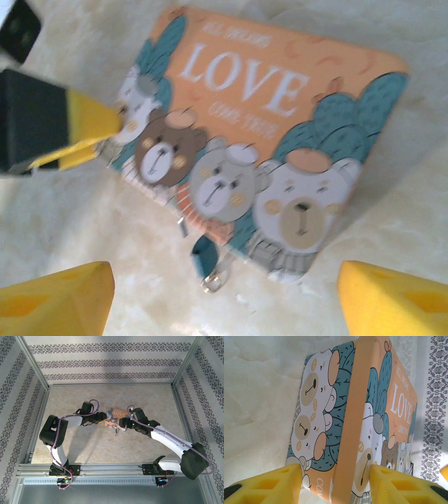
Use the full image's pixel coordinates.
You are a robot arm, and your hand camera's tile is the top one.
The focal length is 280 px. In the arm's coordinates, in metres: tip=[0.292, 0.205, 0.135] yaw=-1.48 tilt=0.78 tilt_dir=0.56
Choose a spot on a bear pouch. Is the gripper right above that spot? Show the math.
Bear pouch: pixel (266, 119)
Going straight down, the gripper lands at: (268, 261)
Error right in the picture ~ 0.003 m
Error up in the picture ~ 0.076 m
Picture right, in the arm's axes = (cos(yaw), sin(yaw)) = (cos(-1.48), sin(-1.48)) = (0.091, -0.996)
Picture up, in the arm's axes = (-sin(yaw), cos(yaw)) = (0.996, 0.091)
Move = error right * picture right + error up * picture up = 0.003 * (0.091, -0.996) + 0.076 * (0.996, 0.091) = (0.076, 0.004) m
Target = tip + move = (0.292, 0.205) + (0.076, 0.004) = (0.368, 0.209) m
Distance to move = sqrt(0.076**2 + 0.004**2) = 0.076 m
Lined up (within 0.02 m)? 0.076 >= 0.02, so no
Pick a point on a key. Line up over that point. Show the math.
Key: pixel (208, 257)
Going straight down, the gripper lands at: (268, 261)
Error right in the picture ~ -0.057 m
Error up in the picture ~ -0.003 m
Picture right, in the arm's axes = (cos(yaw), sin(yaw)) = (cos(-1.48), sin(-1.48)) = (0.091, -0.996)
Picture up, in the arm's axes = (-sin(yaw), cos(yaw)) = (0.996, 0.091)
Move = error right * picture right + error up * picture up = -0.057 * (0.091, -0.996) + (-0.003) * (0.996, 0.091) = (-0.008, 0.056) m
Target = tip + move = (0.292, 0.205) + (-0.008, 0.056) = (0.284, 0.261) m
Distance to move = sqrt((-0.008)**2 + 0.056**2) = 0.057 m
Lined up already (within 0.02 m)? 0.057 >= 0.02, so no
